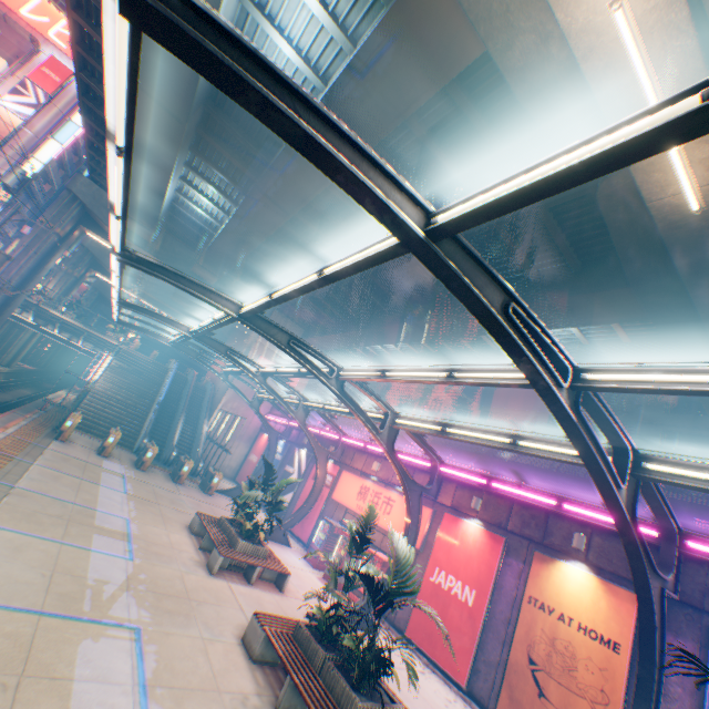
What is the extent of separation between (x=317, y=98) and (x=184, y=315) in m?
35.6

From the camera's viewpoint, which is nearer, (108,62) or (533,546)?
(108,62)

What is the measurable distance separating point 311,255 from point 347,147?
807 inches

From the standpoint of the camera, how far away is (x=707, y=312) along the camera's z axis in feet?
33.4

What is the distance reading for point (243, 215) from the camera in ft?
61.9

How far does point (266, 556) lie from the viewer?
12.4 meters

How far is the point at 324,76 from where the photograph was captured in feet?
39.5

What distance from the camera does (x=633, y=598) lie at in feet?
28.6

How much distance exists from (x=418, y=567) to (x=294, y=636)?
7.11m

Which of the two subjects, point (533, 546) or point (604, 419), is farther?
point (533, 546)

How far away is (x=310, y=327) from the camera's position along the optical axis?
3416 centimetres

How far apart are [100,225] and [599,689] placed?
120 feet

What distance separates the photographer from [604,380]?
5.30 meters

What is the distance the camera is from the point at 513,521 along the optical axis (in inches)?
465

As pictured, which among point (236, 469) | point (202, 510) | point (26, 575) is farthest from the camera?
point (236, 469)

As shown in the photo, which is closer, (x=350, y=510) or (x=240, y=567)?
(x=240, y=567)

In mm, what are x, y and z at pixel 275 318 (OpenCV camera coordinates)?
(-7443, -3383, 33312)

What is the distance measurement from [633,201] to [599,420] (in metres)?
7.00

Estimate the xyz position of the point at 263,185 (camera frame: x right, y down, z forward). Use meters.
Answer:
(-4.11, -7.59, 15.93)

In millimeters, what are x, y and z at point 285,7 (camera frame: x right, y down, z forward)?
(-2054, -10302, 10516)

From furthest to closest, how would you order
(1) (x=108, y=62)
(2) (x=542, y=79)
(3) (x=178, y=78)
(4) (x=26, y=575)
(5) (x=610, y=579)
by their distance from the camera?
(3) (x=178, y=78) → (5) (x=610, y=579) → (2) (x=542, y=79) → (4) (x=26, y=575) → (1) (x=108, y=62)

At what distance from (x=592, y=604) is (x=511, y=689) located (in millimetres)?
3199

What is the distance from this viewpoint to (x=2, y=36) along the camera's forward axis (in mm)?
40594
